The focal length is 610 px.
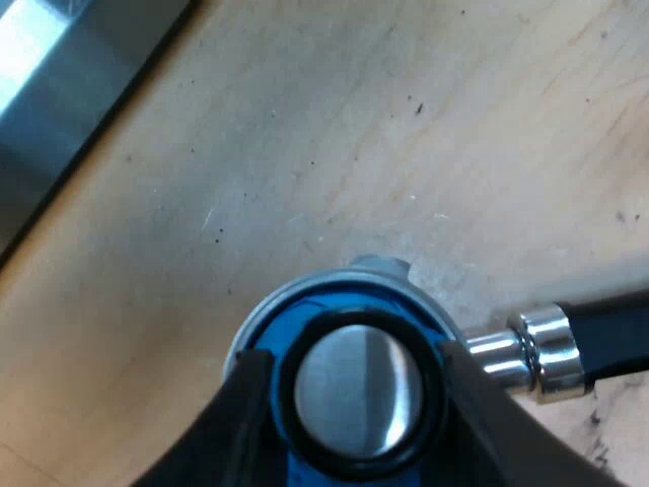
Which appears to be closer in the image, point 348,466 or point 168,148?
point 348,466

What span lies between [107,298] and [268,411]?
3.61 inches

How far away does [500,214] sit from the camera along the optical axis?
186mm

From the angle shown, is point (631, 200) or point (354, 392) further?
point (631, 200)

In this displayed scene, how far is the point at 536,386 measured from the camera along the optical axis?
161mm

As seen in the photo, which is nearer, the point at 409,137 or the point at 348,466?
the point at 348,466

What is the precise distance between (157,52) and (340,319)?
13.2 centimetres

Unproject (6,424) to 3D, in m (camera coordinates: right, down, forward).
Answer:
(-0.092, 0.047, 0.174)

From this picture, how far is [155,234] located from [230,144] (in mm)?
35

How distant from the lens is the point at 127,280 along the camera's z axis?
17.9 cm

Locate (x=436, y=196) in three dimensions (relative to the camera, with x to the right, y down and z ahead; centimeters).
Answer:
(3.1, -1.9, 18.5)

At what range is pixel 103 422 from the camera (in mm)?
175

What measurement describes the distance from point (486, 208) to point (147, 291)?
103mm

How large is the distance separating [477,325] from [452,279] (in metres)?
0.015

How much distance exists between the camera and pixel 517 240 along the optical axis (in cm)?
18.5

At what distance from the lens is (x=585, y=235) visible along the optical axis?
0.610ft

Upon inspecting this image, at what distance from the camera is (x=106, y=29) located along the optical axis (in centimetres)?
14.3

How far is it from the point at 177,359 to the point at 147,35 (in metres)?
0.088

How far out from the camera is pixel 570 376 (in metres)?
0.159

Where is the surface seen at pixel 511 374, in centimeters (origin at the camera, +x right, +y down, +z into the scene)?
(4.6, 3.0, 16.0)

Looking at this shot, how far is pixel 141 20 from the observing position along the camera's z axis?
0.152 m
